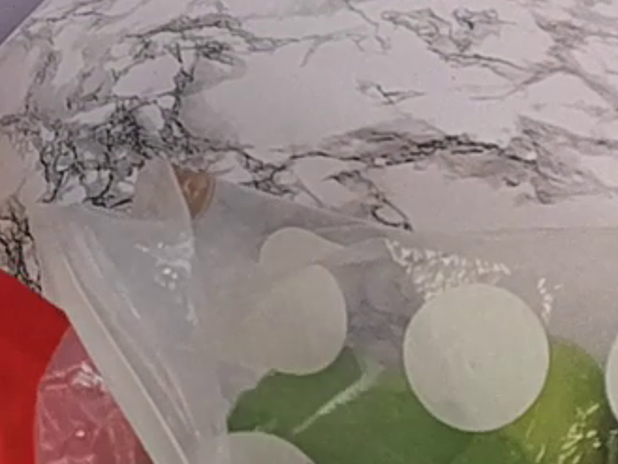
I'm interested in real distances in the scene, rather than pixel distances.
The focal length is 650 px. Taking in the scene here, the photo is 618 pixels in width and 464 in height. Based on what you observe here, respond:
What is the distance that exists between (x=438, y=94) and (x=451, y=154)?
3.8 centimetres

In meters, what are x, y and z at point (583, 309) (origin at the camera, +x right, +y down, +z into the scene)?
(0.091, 0.023, 0.200)

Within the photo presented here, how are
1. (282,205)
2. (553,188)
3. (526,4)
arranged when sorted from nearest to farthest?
(553,188), (282,205), (526,4)

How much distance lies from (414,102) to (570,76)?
0.242 ft

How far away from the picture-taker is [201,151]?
337mm

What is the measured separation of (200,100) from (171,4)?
0.134 m

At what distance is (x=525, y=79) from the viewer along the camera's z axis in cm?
28.0

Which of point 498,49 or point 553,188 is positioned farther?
point 498,49

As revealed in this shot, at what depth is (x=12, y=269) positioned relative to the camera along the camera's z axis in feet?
1.133

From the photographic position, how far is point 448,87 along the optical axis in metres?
0.296

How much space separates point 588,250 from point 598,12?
0.461ft

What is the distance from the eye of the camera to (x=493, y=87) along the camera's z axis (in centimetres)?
28.5

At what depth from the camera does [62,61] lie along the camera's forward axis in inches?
18.72

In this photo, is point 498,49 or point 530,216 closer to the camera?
point 530,216

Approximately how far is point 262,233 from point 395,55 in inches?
4.82

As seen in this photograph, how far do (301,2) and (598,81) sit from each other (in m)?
0.192

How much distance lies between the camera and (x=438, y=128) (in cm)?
28.3

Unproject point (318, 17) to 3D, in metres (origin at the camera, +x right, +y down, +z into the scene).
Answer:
(0.008, -0.125, 0.367)

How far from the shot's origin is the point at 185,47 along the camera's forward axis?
40.6 cm

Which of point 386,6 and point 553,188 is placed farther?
point 386,6

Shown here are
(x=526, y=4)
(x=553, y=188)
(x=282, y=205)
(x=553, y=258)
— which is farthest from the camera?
(x=526, y=4)

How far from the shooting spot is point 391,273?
23.8 centimetres

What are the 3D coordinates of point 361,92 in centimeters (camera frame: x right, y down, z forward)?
(2.7, -6.8, 31.5)
